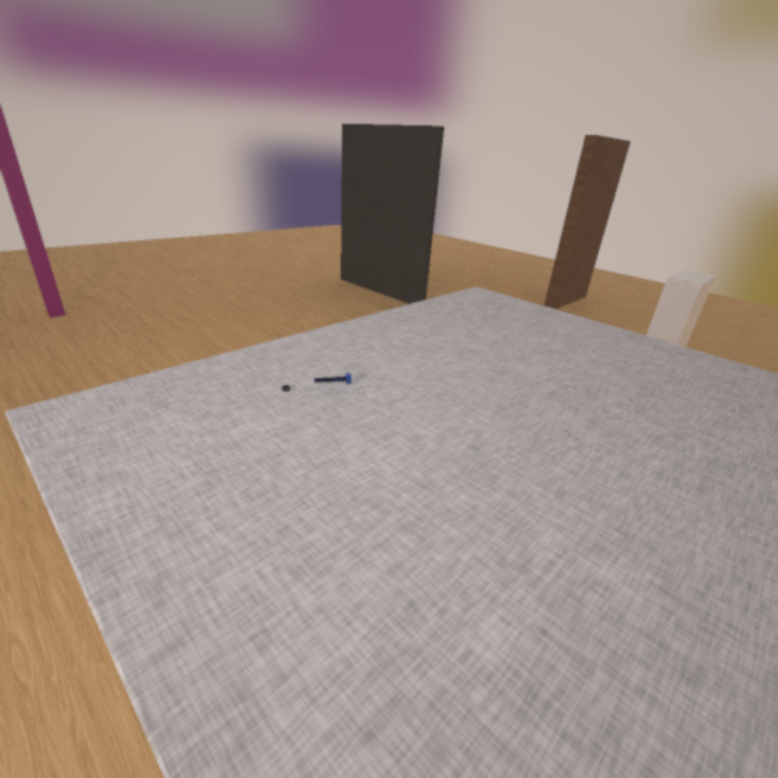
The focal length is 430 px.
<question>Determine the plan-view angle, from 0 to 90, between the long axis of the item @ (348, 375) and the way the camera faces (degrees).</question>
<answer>75</answer>
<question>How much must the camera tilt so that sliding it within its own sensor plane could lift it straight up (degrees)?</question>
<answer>29</answer>
